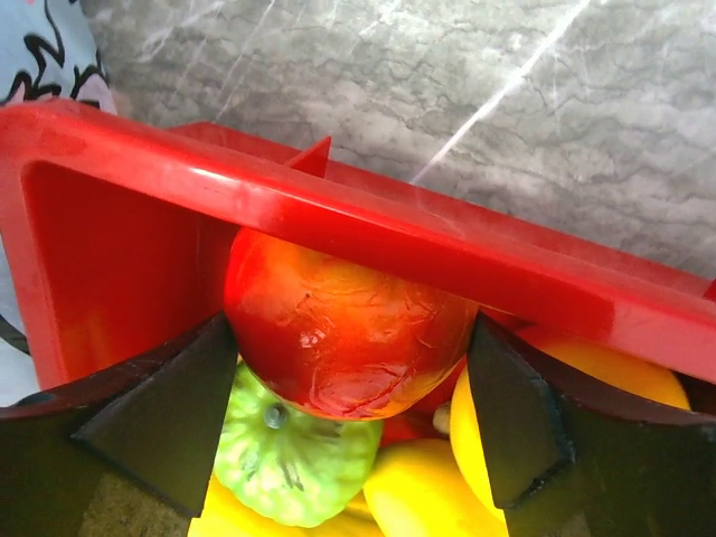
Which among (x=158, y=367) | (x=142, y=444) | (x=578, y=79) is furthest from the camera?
(x=578, y=79)

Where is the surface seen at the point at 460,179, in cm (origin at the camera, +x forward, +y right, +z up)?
(16.5, 3.5, 3.3)

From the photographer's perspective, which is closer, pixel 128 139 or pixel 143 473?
pixel 143 473

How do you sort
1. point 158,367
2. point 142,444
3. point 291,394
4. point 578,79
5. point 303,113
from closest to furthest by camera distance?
point 142,444, point 158,367, point 291,394, point 578,79, point 303,113

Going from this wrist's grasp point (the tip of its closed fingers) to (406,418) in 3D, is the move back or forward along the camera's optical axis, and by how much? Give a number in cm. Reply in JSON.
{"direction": "forward", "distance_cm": 5.8}

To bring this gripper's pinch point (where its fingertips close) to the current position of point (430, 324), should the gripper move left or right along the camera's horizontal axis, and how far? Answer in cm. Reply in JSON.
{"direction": "right", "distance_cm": 2.1}

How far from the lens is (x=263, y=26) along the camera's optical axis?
15.7 cm

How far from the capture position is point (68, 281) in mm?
142

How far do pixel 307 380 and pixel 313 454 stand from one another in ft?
0.201

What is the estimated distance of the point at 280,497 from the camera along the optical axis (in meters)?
0.159

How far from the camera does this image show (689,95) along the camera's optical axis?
135 millimetres

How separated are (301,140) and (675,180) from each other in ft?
0.441

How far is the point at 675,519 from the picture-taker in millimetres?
35

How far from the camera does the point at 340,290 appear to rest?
0.107 meters

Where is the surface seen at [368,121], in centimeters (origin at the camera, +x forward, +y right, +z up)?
(16.4, 0.1, 5.4)

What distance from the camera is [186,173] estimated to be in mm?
101

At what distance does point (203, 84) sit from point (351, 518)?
0.205m

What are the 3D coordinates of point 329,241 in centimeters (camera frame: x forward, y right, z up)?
(10.0, -0.8, 0.6)

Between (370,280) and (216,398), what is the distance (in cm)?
4.3

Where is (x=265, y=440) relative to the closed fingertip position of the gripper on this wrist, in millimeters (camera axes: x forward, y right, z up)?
(11, -32, -45)

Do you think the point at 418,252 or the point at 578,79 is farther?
the point at 578,79

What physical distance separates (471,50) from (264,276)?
101 mm

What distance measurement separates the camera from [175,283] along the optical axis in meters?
0.197

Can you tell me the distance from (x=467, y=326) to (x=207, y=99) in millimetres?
135

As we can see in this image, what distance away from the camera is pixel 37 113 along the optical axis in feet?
0.340

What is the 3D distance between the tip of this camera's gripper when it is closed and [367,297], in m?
0.044

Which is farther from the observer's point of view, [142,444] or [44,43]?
[44,43]
